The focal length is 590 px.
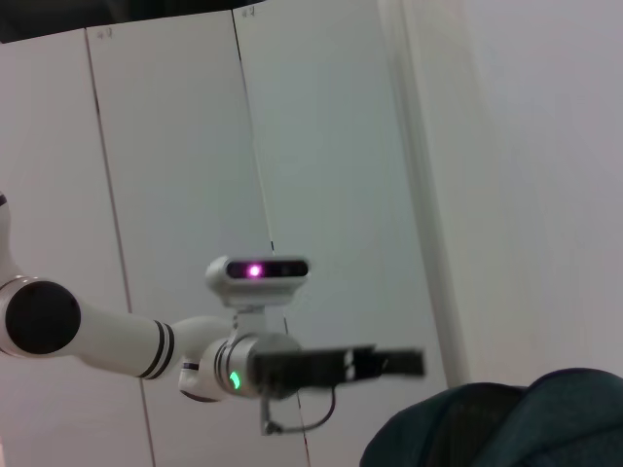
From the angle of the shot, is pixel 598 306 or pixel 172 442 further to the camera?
pixel 172 442

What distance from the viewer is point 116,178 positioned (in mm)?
1595

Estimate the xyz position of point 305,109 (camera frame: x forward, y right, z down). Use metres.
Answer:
(1.545, -0.034, -0.330)

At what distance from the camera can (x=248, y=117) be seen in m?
1.58

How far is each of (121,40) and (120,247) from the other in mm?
558

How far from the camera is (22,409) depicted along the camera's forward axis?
158.0 cm

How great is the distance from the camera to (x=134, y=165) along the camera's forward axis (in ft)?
5.24

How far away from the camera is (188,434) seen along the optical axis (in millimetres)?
1619

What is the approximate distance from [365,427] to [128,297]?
72.0 centimetres

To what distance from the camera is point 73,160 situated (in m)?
1.60

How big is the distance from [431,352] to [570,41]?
0.96m

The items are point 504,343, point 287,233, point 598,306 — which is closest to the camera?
point 598,306

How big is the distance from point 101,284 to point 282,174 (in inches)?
22.47

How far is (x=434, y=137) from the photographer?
1305 mm

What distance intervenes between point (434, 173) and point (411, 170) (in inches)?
6.51

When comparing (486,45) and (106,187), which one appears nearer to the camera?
(486,45)

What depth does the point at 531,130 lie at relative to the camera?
87.0 cm

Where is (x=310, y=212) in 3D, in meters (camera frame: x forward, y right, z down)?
(1.544, -0.021, -0.059)

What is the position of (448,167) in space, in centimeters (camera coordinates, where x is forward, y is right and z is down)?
(125.5, 27.7, -14.3)

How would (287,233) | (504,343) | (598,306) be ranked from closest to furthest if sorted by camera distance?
(598,306) → (504,343) → (287,233)

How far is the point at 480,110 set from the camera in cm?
103.9

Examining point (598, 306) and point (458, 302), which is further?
point (458, 302)

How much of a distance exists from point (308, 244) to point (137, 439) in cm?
70.2
